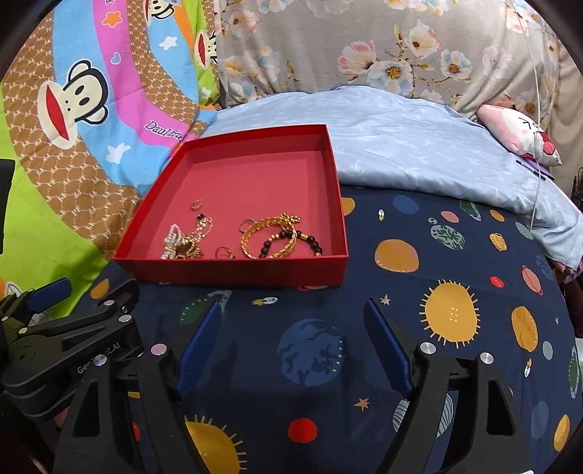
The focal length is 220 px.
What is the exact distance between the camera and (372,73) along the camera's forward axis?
747 mm

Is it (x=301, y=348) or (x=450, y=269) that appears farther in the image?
(x=450, y=269)

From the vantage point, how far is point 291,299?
191 mm

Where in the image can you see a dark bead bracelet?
(311, 240)

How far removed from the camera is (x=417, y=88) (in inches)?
28.94

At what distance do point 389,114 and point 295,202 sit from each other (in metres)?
0.610

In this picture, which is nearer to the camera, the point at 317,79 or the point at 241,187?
the point at 241,187

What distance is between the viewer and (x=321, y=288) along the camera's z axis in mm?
198

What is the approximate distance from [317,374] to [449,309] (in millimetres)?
132

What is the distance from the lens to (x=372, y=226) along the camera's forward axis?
0.260 metres

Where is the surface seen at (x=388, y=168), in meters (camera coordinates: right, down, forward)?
(0.144, -0.114, 0.304)

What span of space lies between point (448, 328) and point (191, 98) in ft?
2.512

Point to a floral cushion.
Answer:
(364, 44)

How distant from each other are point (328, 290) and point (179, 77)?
728mm

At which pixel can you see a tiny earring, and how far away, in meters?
[196, 206], 0.288 meters

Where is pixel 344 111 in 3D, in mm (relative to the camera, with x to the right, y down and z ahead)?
(172, -447, 649)

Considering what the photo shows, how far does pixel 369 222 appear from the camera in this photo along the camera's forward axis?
0.267 m

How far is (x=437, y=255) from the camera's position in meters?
0.214

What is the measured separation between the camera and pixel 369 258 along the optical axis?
0.727ft

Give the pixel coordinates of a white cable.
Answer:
(538, 106)

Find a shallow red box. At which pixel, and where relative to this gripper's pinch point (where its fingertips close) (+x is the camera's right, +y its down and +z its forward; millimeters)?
[233,272], offset (-51, -14, 56)

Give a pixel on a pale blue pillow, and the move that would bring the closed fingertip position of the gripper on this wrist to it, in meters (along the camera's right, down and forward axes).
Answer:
(419, 146), offset (0.271, -0.248, 0.266)

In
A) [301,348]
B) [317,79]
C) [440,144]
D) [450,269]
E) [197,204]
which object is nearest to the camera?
[301,348]
